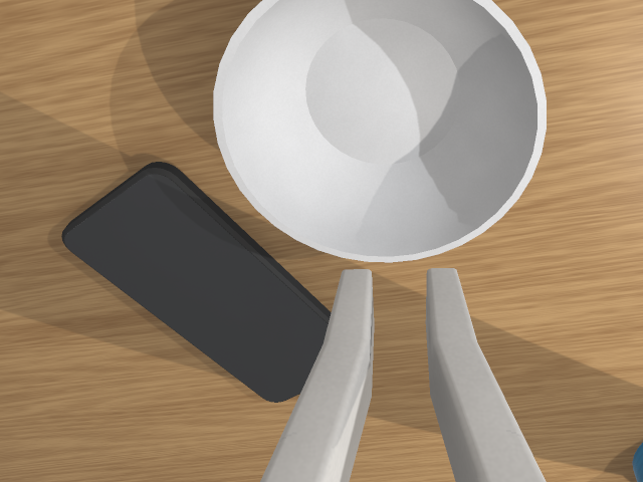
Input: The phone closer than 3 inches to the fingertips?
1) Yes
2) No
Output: 2
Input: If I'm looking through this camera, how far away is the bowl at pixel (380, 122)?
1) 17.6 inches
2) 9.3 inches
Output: 2
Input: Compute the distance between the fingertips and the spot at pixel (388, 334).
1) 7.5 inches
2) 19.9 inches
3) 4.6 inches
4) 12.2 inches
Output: 1
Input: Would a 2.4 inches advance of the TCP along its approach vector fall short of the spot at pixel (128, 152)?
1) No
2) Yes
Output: 2
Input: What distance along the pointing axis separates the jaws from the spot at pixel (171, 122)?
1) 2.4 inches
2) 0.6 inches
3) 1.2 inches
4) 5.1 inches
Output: 4
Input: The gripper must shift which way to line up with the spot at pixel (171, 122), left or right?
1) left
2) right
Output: 1
